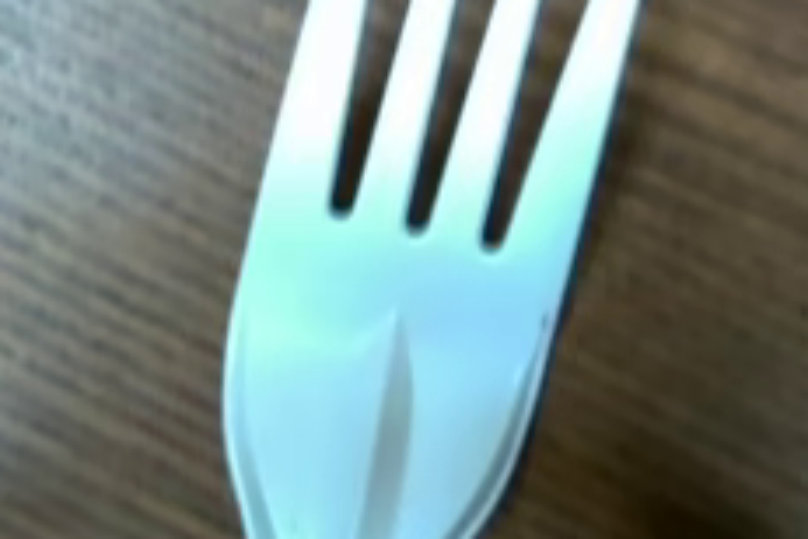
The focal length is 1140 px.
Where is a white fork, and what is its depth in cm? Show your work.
Position in the image: (390, 320)
Endpoints: (235, 300), (541, 376)
Apparent size = sqrt((541 - 235)**2 + (376 - 300)**2) = 315 px
Real size ~ 2.7 cm
Depth = focal length * real size / apparent size = 1140 * 2.7 / 315 = 9.8 cm
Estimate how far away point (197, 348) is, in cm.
10.2
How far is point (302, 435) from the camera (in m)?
0.10
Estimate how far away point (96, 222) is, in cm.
10.1
